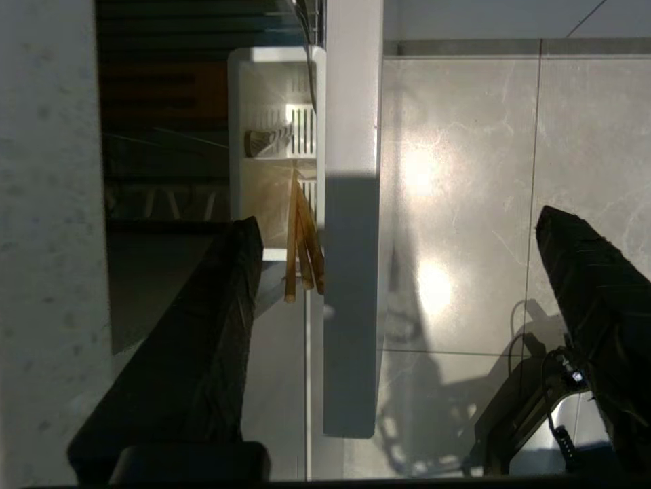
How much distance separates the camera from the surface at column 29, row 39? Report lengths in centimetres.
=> 10.9 centimetres
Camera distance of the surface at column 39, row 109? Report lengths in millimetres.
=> 112 millimetres
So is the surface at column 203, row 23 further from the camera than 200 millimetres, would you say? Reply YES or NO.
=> YES
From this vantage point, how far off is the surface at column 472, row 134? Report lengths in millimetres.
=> 797 millimetres
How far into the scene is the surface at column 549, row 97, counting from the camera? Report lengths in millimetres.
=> 768 millimetres
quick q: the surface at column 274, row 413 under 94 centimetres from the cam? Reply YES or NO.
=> YES
